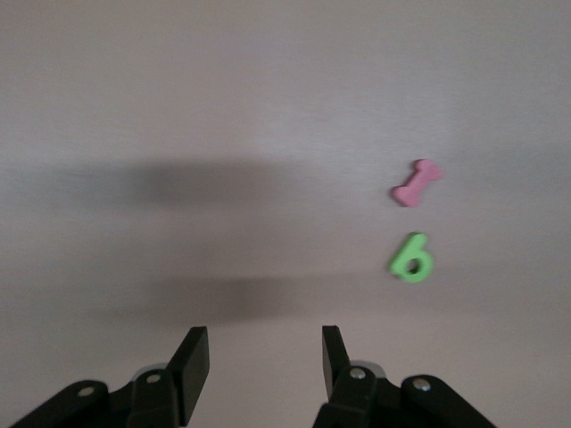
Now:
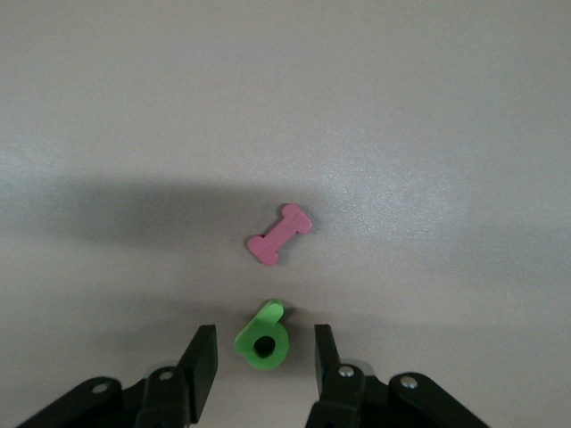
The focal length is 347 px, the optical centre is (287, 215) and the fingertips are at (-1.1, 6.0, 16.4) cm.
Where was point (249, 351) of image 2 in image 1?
[401, 271]
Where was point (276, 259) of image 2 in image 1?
[416, 201]
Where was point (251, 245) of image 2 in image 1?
[395, 194]
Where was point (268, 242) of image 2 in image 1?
[409, 190]
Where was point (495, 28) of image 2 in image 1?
out of view
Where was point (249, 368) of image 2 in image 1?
[401, 283]
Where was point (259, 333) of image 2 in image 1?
[407, 257]
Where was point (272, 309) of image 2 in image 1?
[417, 238]
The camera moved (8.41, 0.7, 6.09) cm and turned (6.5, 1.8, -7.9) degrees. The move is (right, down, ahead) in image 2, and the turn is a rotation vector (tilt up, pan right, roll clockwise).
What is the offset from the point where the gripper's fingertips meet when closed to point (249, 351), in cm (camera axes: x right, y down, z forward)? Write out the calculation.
Same point in image 1: (401, 271)
Lens distortion: small
With the camera's turn undone = (401, 271) rotated by (-6.5, -1.8, 7.9) degrees = (380, 326)
Shift in x = 380 − 249 = 131 px
Pixels from centre = 380 − 287 = 93 px
Depth = (focal length × move right − pixels from centre × move ahead) ÷ shift = (347 × 8.41 − 93 × 6.09) ÷ 131 = (2918.27 − 566.37) ÷ 131 = 2351.9 ÷ 131 = 18.0 cm
Right of the camera = (x − centre x) × depth ÷ focal length = (249 − 287) × 18.0 ÷ 347 = -2.0 cm
Down from the camera = (y − centre y) × depth ÷ focal length = (351 − 215) × 18.0 ÷ 347 = 7.1 cm
From the fingertips = (right, down, depth) − fingertips = (-2.0, 7.1, 18.0) − (-1.1, 6.0, 16.4) = (-0.9, 1.1, 1.6) cm
Between the fingers? maybe
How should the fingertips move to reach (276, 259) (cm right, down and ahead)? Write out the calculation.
Same point in image 1: (416, 201)
Lens distortion: small
With the camera's turn undone = (416, 201) rotated by (-6.5, -1.8, 7.9) degrees = (402, 257)
Shift in x = 402 − 276 = 126 px
Pixels from centre = 402 − 287 = 115 px
Depth = (focal length × move right − pixels from centre × move ahead) ÷ shift = (347 × 8.41 − 115 × 6.09) ÷ 126 = (2918.27 − 700.35) ÷ 126 = 2217.92 ÷ 126 = 17.6 cm
Right of the camera = (x − centre x) × depth ÷ focal length = (276 − 287) × 17.6 ÷ 347 = -0.6 cm
Down from the camera = (y − centre y) × depth ÷ focal length = (259 − 215) × 17.6 ÷ 347 = 2.2 cm
From the fingertips = (right, down, depth) − fingertips = (-0.6, 2.2, 17.6) − (-1.1, 6.0, 16.4) = (0.5, -3.8, 1.2) cm
Between the fingers? no
